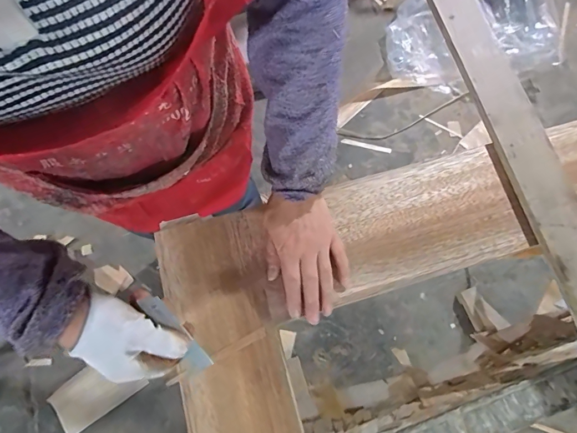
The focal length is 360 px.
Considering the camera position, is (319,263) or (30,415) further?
(30,415)

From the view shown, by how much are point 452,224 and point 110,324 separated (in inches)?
16.06

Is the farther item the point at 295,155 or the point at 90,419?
the point at 90,419

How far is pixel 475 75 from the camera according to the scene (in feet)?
1.72

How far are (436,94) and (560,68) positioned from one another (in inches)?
26.24

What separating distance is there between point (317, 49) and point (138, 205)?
16.96 inches

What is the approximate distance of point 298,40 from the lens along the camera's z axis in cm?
34.1

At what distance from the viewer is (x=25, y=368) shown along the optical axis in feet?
4.10

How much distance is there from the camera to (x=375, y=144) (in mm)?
1399

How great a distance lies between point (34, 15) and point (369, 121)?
4.370 ft

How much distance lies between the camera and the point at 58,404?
1.20 metres

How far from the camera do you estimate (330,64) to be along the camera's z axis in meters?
0.37

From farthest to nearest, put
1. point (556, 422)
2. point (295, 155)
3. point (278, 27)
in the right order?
point (556, 422), point (295, 155), point (278, 27)

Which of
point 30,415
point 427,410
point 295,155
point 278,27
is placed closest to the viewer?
point 278,27

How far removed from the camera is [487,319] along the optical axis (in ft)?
3.66

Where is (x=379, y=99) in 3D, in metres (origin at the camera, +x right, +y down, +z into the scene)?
(0.373, -0.476, 1.461)

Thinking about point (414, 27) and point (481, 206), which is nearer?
point (481, 206)

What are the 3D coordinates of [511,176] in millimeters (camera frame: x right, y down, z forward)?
(307, -55, 478)

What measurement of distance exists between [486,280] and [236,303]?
112.4 centimetres

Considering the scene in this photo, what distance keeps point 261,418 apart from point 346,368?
2.713 feet

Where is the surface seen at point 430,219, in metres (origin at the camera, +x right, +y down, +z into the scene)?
(0.192, 0.004, 0.477)

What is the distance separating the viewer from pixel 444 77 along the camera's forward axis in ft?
4.87

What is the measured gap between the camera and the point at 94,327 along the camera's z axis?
1.089 feet
